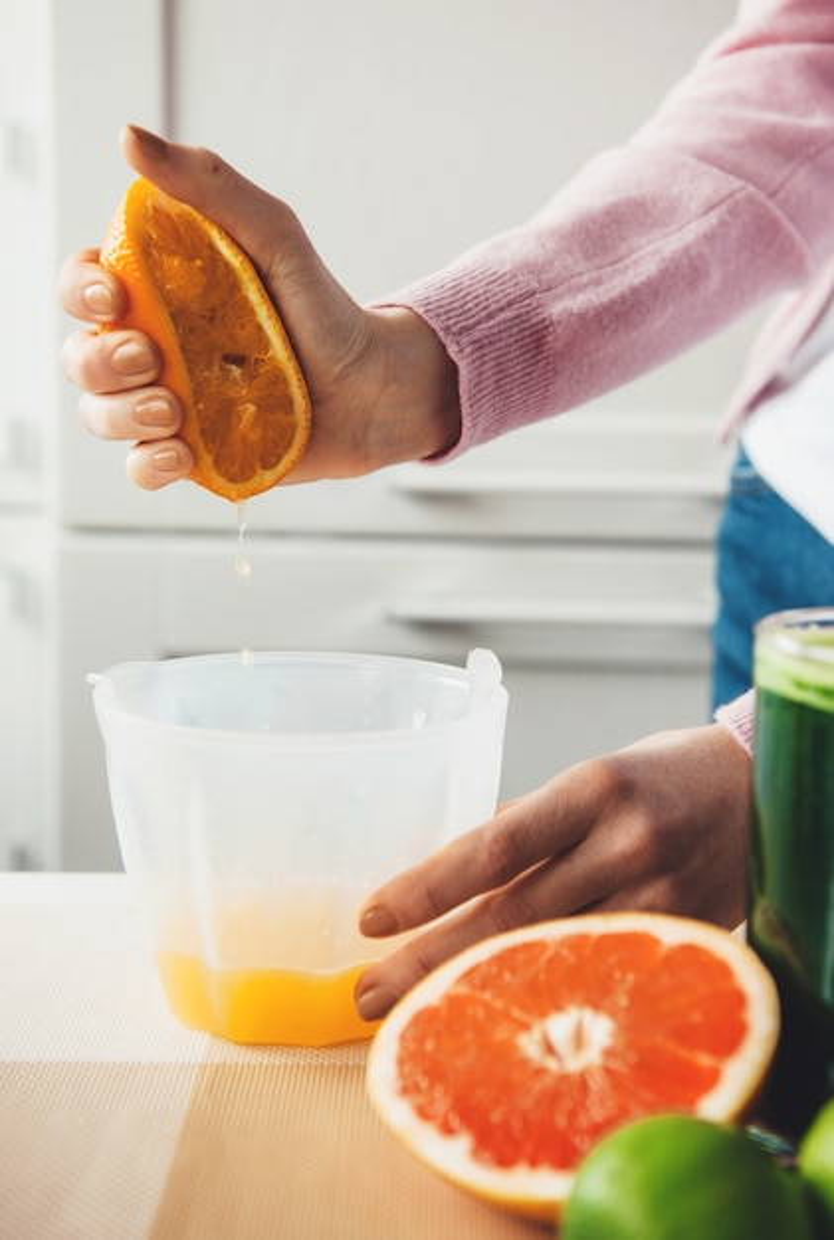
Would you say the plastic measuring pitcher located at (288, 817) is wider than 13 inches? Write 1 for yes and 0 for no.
0
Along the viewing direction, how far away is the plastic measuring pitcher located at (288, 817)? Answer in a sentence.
In this image, the depth of the plastic measuring pitcher located at (288, 817) is roughly 30.2 inches.
